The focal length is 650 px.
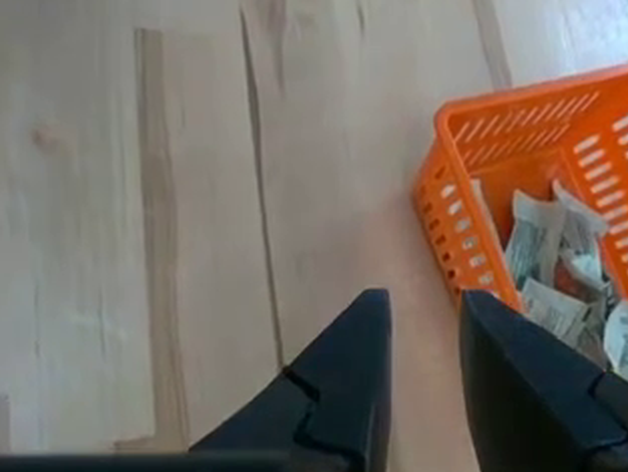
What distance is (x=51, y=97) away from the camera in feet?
0.814

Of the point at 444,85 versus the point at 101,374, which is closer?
the point at 101,374

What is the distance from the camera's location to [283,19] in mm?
286

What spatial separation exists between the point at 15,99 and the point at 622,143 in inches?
9.71

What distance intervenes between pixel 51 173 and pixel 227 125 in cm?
6.7

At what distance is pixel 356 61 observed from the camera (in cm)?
29.1

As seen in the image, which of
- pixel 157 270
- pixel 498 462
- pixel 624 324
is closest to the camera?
pixel 498 462

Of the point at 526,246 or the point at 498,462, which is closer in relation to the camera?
the point at 498,462

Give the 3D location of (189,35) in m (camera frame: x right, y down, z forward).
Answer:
(-0.050, -0.082, 0.271)

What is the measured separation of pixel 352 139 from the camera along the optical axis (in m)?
0.279

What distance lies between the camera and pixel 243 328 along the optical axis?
0.245 metres

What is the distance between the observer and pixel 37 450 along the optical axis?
21.6 centimetres

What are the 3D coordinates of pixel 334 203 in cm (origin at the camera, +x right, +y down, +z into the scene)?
(0.9, -1.3, 26.8)

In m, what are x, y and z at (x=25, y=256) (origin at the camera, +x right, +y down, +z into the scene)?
(-0.097, 0.007, 0.231)

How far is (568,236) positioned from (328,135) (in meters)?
0.113

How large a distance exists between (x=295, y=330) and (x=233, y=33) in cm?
12.6

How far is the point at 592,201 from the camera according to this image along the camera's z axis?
0.298m

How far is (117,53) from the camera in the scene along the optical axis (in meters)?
0.260

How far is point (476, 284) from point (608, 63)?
0.577ft

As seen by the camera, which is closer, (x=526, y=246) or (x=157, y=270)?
(x=157, y=270)

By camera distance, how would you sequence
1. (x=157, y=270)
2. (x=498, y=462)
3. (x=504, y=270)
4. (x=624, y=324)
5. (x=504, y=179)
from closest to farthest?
(x=498, y=462) → (x=504, y=270) → (x=157, y=270) → (x=624, y=324) → (x=504, y=179)

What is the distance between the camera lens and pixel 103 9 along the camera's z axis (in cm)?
26.4

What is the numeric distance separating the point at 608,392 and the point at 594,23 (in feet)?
1.069
